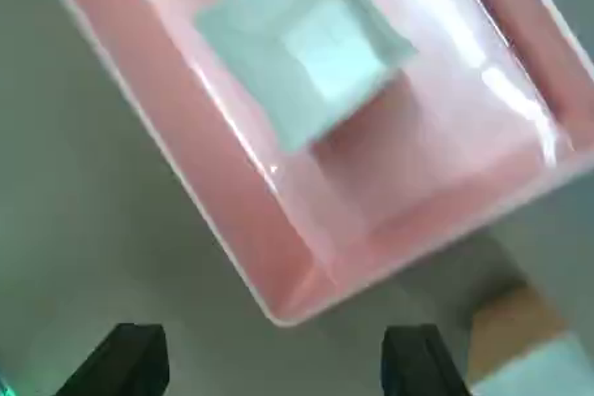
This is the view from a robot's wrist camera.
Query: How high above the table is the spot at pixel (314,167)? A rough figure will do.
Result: approx. 0 cm
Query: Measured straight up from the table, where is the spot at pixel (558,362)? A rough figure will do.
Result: approx. 11 cm
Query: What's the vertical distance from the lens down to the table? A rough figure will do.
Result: approx. 39 cm
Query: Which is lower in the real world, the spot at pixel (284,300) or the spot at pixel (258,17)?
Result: the spot at pixel (284,300)
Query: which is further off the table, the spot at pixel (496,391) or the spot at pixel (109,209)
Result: the spot at pixel (496,391)
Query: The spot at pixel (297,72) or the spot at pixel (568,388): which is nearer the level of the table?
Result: the spot at pixel (568,388)
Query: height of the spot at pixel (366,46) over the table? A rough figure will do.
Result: approx. 13 cm
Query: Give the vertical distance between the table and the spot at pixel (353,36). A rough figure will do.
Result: approx. 13 cm
